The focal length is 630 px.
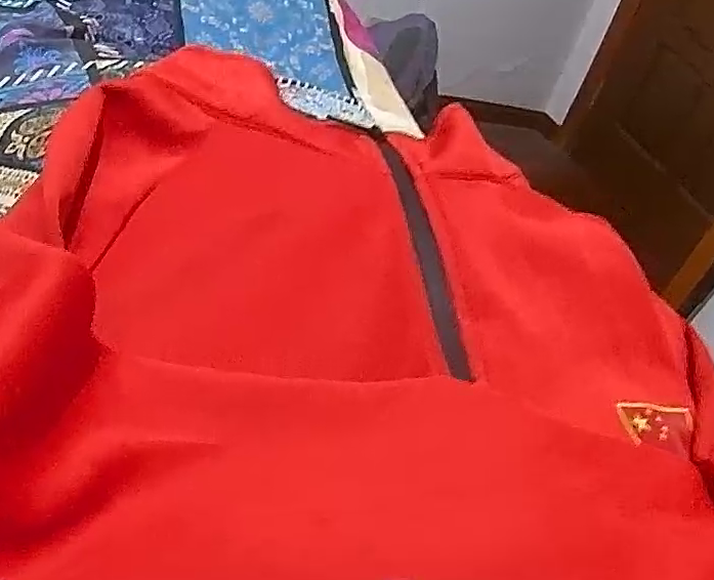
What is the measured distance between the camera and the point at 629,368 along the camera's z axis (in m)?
0.276

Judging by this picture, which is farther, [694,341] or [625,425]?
[694,341]

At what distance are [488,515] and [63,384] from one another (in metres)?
0.141

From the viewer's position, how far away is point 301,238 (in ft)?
0.831

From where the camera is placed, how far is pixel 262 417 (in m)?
0.207

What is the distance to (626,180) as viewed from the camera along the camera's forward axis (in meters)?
1.956

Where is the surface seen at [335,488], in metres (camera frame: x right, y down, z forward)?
(-0.006, 0.061, 0.188)

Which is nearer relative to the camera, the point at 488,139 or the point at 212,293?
the point at 212,293

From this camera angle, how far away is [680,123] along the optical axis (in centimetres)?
175.0

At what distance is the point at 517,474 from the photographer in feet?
0.650

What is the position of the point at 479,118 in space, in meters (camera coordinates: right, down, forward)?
(0.432, -0.586, 2.064)

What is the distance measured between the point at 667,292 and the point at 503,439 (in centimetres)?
119.4

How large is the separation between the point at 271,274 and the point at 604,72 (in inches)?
82.16

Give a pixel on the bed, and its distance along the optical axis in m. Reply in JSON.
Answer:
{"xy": [10, 30], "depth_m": 0.335}

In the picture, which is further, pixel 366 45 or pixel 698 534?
pixel 366 45

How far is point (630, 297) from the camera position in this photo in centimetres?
29.2

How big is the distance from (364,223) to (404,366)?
0.066m

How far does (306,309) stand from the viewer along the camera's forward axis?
0.237 metres

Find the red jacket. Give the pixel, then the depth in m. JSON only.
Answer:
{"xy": [245, 491], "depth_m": 0.184}
